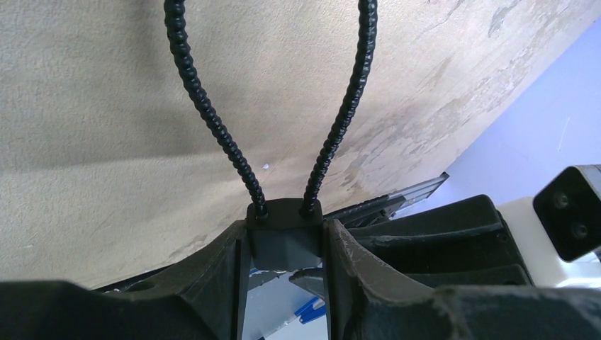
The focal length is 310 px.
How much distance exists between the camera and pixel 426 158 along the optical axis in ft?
1.491

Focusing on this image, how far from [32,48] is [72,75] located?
0.012 metres

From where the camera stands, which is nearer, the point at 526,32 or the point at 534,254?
the point at 534,254

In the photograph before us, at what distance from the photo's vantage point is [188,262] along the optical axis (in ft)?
0.296

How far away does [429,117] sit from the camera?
32.8 centimetres

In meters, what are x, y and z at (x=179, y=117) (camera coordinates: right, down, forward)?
(-0.054, -0.024, 0.130)

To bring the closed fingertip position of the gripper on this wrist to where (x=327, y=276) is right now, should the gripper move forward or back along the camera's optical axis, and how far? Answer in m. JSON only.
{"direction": "back", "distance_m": 0.030}

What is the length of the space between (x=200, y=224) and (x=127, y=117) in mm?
107

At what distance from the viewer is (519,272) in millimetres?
157

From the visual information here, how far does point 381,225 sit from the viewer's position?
0.611ft

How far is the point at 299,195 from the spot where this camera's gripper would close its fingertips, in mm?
123

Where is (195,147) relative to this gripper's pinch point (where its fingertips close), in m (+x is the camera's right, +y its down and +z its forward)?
(-0.046, -0.037, 0.002)

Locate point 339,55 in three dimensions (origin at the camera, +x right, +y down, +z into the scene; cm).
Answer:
(1.9, -6.3, 16.4)

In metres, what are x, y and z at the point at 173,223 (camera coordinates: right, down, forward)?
(-0.081, 0.031, 0.187)

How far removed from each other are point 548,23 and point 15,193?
0.475 m

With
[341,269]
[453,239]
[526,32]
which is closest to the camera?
[341,269]

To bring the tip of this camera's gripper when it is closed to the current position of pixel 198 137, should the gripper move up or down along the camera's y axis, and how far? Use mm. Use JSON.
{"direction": "up", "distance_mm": 42}

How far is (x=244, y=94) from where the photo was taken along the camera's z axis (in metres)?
0.143

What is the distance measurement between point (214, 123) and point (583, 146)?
2.123 feet

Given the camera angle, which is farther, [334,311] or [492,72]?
[492,72]

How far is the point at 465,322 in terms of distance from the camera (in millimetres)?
30

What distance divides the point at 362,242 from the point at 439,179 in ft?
1.759

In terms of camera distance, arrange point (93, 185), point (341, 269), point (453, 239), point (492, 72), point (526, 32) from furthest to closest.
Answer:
point (492, 72) → point (526, 32) → point (453, 239) → point (93, 185) → point (341, 269)

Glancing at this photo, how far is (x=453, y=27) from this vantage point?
0.215 m

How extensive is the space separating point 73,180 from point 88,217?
0.028 metres

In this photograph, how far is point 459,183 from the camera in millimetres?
656
